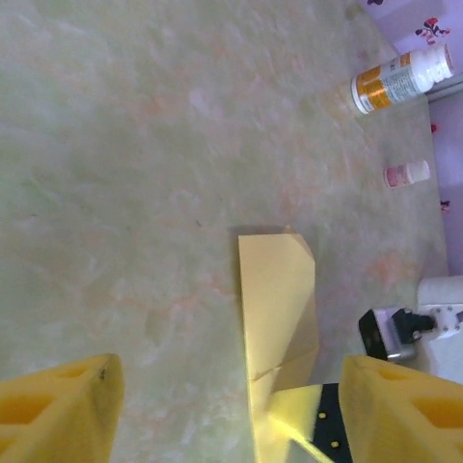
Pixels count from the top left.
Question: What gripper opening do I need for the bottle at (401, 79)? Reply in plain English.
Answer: The bottle at (401, 79) has a width of 1.9 inches.

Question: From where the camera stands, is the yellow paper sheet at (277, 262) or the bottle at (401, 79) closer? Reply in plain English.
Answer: From the camera's viewpoint, the closer of the yellow paper sheet at (277, 262) and the bottle at (401, 79) is the yellow paper sheet.

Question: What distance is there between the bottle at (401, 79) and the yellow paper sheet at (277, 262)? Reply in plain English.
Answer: Measured point to point, the bottle at (401, 79) and the yellow paper sheet at (277, 262) are 11.5 inches apart.

